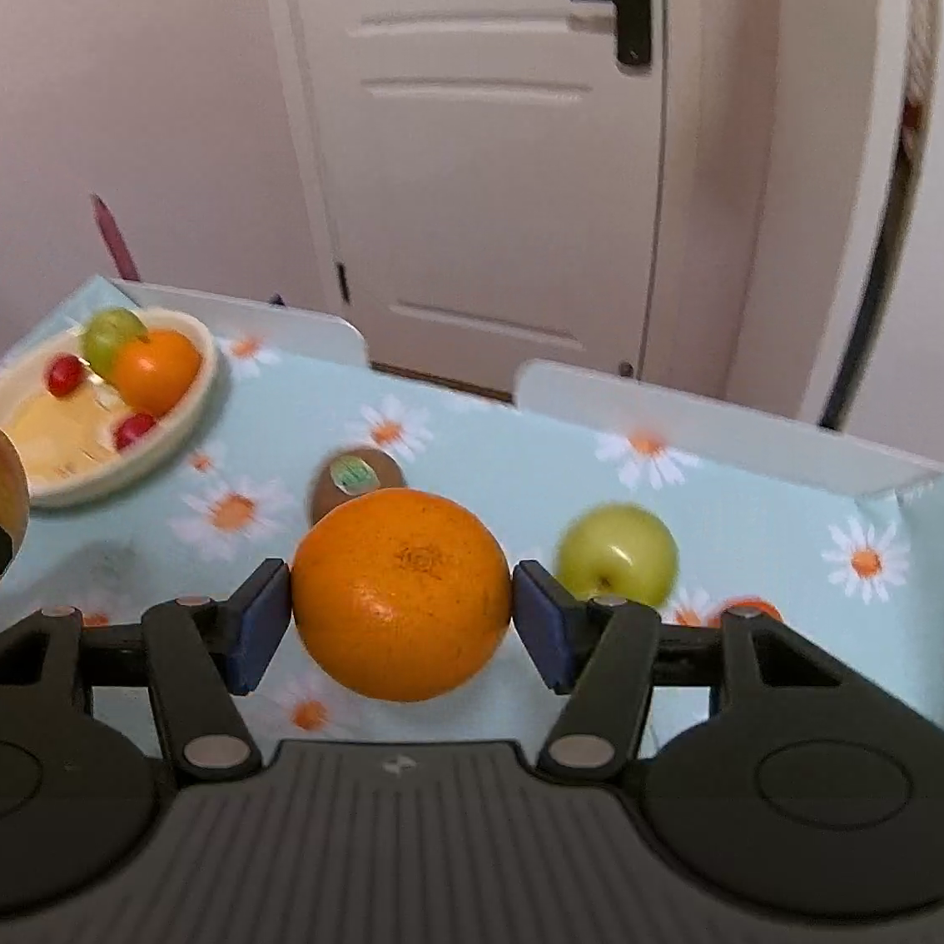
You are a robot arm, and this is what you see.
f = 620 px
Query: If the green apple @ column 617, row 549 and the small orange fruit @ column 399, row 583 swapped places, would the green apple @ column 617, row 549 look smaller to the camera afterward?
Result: no
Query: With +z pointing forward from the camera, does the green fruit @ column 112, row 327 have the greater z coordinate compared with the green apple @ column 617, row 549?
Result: yes
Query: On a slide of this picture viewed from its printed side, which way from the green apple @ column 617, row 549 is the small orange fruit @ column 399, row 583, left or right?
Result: left
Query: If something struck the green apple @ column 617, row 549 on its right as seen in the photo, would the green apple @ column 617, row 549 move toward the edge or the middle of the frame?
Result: the middle
